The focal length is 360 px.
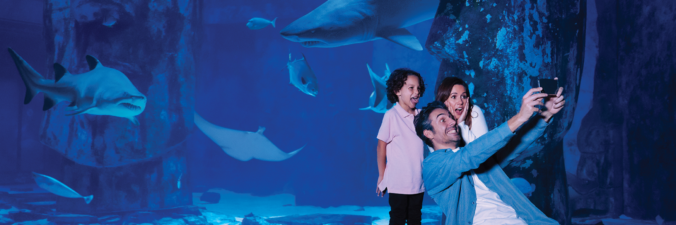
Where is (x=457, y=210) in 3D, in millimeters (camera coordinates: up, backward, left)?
(-362, -1342, -445)

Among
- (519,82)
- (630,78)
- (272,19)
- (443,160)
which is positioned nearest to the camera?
(443,160)

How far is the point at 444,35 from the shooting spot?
9.87 feet

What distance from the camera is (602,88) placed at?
235 inches

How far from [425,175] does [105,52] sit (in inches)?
272

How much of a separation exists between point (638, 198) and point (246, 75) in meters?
11.5

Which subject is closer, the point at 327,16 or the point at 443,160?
the point at 443,160

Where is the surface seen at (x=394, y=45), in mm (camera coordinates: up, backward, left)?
(2010, -10891, -1712)

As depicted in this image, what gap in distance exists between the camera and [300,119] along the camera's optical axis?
13.4 meters

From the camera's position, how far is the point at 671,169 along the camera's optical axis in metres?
4.57

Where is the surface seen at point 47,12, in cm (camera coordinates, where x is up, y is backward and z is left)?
(179, -648, 519)

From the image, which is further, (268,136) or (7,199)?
(268,136)

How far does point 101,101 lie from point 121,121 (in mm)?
1723

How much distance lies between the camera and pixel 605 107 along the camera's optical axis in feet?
19.2

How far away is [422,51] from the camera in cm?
1082

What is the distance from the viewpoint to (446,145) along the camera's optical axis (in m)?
1.35

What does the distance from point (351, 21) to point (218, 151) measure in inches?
445

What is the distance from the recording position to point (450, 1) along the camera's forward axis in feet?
10.0

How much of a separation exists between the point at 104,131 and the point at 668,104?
28.0ft

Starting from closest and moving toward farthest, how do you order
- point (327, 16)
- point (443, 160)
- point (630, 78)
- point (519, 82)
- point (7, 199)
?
point (443, 160) < point (519, 82) < point (327, 16) < point (630, 78) < point (7, 199)

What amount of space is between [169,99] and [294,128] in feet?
22.4

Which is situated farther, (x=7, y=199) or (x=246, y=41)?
(x=246, y=41)

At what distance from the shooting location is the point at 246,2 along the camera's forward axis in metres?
12.6
